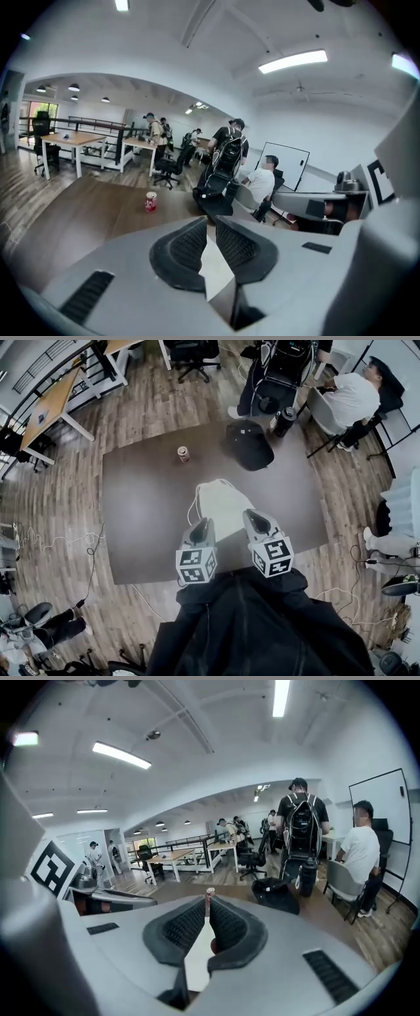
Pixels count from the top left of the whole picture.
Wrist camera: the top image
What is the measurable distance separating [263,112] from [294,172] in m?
2.197

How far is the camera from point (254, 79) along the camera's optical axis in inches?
83.63

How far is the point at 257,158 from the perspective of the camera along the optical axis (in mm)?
2888

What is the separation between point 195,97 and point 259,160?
2387 millimetres

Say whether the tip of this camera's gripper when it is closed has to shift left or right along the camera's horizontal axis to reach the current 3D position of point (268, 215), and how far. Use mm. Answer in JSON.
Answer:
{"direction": "right", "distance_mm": 1424}

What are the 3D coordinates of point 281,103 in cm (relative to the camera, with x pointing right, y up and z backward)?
(213.9, 191.1, -227.3)

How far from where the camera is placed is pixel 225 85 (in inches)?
89.70

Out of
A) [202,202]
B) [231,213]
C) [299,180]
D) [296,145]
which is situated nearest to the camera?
[231,213]

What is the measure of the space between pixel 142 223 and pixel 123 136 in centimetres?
250.3

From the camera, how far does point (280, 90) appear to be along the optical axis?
1.909m

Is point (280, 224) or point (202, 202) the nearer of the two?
point (202, 202)

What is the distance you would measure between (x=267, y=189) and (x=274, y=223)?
1235mm

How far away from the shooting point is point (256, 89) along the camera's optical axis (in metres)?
2.527

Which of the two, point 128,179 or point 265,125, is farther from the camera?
point 265,125

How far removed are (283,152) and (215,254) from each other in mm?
2614

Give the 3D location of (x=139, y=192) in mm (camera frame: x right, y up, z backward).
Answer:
(-445, -156, -527)

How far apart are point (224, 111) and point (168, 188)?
2.449m

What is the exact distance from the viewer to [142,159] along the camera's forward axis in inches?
118.42

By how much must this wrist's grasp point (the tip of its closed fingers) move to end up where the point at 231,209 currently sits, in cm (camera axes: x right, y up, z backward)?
(11.9, -19.5, -43.9)

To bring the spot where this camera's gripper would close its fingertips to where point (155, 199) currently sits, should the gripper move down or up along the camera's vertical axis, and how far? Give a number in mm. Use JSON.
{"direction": "down", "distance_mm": 107}

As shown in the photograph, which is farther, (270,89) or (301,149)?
(270,89)

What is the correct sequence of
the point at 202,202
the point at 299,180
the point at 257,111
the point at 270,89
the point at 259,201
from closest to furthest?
the point at 202,202
the point at 259,201
the point at 299,180
the point at 270,89
the point at 257,111

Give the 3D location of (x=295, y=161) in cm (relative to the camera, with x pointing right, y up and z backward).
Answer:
(192.7, 13.3, -182.9)

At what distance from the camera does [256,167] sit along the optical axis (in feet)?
8.997

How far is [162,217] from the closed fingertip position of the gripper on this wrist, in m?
0.445

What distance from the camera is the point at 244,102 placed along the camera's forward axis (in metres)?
2.703

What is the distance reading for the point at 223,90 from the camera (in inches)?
90.98
